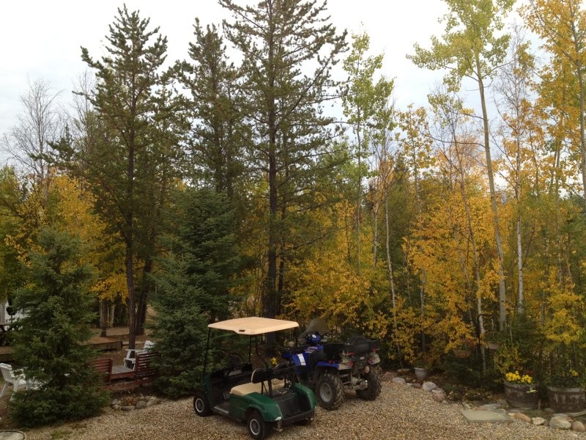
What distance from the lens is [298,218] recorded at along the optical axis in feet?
40.5

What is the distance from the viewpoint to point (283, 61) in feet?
40.3

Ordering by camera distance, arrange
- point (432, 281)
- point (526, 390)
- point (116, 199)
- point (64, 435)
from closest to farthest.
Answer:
point (64, 435), point (526, 390), point (432, 281), point (116, 199)

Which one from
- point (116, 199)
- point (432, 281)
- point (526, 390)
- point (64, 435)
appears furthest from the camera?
point (116, 199)

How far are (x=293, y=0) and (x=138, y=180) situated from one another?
6838 millimetres

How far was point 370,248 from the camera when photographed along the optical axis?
43.8ft

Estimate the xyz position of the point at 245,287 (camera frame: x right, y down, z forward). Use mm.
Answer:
(-1435, 2036, 12781)

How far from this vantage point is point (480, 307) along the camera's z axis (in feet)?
30.3

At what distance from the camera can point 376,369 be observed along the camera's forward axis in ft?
36.2

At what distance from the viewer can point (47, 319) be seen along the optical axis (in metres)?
7.45

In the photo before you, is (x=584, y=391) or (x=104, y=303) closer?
(x=584, y=391)

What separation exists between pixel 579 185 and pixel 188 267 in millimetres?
9006

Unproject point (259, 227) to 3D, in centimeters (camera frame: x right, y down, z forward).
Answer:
(-97, 22, 1229)

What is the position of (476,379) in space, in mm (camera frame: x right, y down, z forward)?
(4006, 3478, 9188)

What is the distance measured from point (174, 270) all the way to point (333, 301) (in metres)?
4.95

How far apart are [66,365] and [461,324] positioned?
7.83 metres

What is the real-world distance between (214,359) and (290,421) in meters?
3.48

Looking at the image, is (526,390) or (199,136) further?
(199,136)

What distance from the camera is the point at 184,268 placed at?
32.4 ft

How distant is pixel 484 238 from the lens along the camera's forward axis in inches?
394

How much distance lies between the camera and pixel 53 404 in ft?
23.6

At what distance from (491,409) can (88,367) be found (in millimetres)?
7593

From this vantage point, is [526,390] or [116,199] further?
[116,199]
